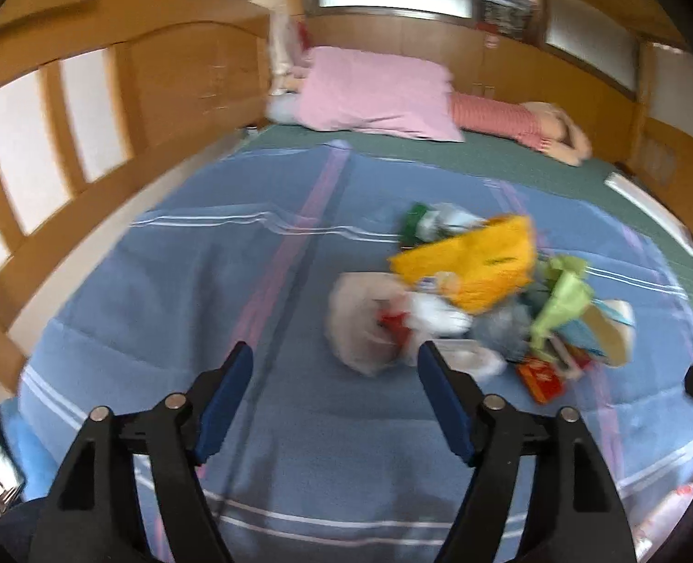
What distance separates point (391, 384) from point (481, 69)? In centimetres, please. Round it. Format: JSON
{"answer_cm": 140}
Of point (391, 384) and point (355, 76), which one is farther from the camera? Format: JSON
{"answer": "point (355, 76)"}
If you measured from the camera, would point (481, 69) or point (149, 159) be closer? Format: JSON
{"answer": "point (149, 159)"}
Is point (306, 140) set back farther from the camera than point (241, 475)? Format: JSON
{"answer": true}
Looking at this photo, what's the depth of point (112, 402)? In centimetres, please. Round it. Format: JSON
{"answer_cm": 16}
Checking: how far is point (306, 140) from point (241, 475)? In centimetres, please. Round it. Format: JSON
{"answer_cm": 71}
